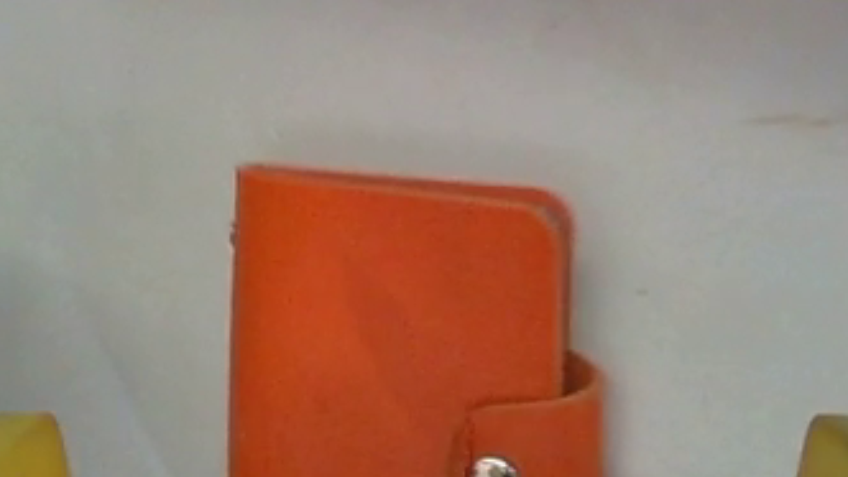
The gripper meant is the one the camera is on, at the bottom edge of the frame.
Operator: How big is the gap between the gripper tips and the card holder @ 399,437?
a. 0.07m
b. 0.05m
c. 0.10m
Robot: c.
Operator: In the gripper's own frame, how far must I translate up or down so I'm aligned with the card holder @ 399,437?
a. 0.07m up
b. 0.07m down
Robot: b.
